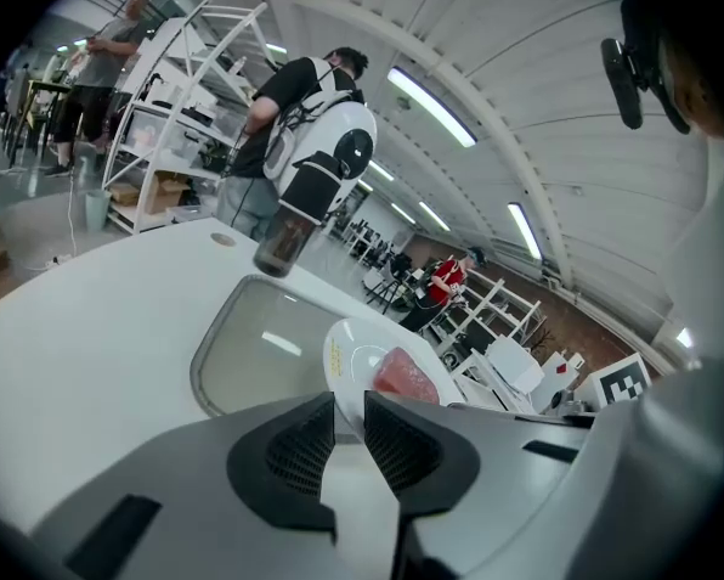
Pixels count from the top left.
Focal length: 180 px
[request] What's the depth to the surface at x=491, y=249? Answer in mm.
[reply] The surface at x=491, y=249 sits about 4140 millimeters away.
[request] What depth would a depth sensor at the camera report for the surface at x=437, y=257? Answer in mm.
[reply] Somewhere near 4946 millimeters.
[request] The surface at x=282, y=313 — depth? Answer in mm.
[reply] I'd estimate 273 millimeters.
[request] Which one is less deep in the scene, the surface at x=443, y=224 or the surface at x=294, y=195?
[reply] I'd say the surface at x=294, y=195.
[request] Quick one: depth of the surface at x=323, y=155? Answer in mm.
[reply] About 278 millimeters.
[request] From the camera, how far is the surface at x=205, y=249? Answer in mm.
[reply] About 268 millimeters from the camera.
